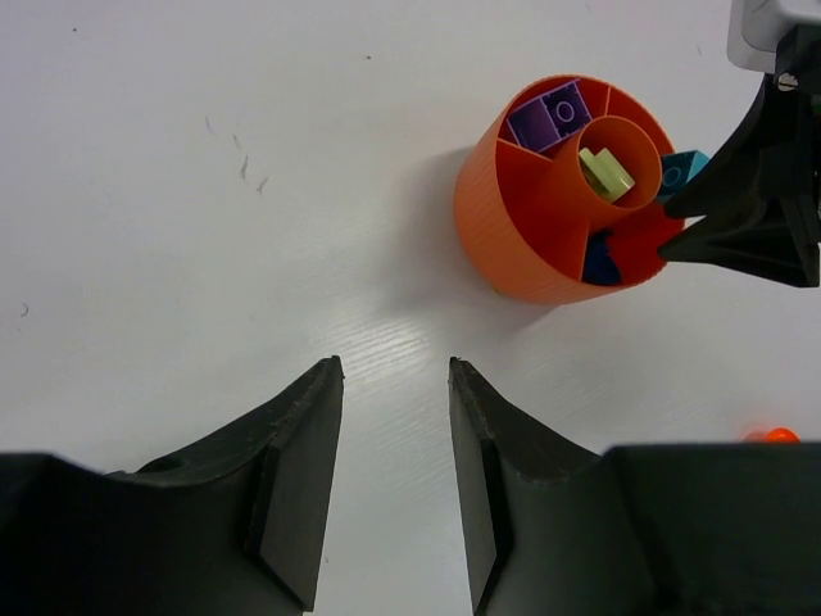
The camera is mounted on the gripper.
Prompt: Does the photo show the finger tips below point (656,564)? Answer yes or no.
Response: No.

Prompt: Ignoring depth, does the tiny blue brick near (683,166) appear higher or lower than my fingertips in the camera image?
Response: The tiny blue brick near (683,166) is higher in the camera image.

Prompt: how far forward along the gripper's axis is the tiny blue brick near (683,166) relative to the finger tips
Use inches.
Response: Along the tool axis, the tiny blue brick near (683,166) sits beyond the tool tip by 8 in.

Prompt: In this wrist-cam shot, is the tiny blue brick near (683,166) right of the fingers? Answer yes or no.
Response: Yes.

